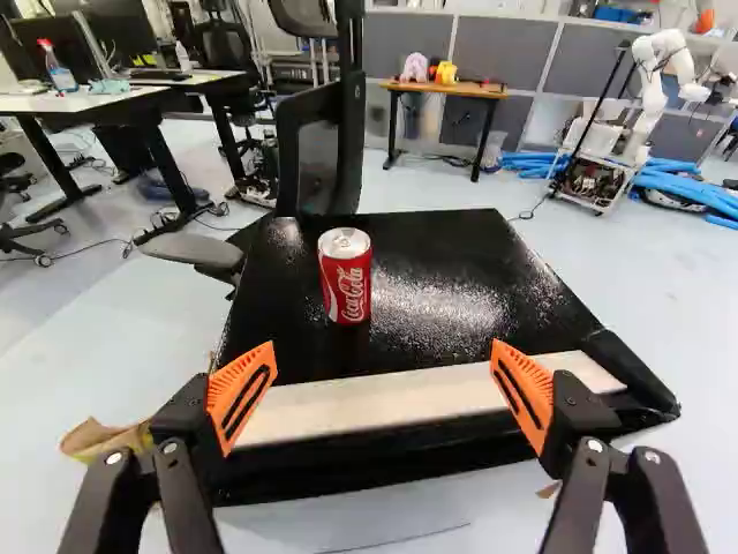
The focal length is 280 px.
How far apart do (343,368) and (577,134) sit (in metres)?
2.64

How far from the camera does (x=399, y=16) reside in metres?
2.37

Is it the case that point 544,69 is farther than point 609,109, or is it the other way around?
point 544,69

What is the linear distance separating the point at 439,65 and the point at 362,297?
9.317 feet

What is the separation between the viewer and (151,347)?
1.21m

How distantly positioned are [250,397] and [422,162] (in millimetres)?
3236

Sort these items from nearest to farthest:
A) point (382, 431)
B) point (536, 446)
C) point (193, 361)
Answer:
point (536, 446), point (382, 431), point (193, 361)

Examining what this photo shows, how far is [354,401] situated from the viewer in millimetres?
273

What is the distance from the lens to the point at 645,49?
5.427 ft

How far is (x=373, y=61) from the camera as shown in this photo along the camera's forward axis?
8.684 ft

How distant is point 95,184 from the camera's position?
2.29 m

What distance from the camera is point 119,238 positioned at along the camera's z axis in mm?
1795

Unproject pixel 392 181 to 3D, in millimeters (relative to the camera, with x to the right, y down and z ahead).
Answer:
(121, -1016, 2618)

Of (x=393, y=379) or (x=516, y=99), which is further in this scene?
(x=516, y=99)

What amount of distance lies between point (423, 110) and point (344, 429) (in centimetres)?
328.2

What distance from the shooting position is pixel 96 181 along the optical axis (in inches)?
94.44

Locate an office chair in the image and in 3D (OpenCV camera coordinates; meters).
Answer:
(322, 149), at (-0.135, -0.326, 0.645)

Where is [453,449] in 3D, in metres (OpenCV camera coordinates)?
(0.070, 0.153, 0.262)
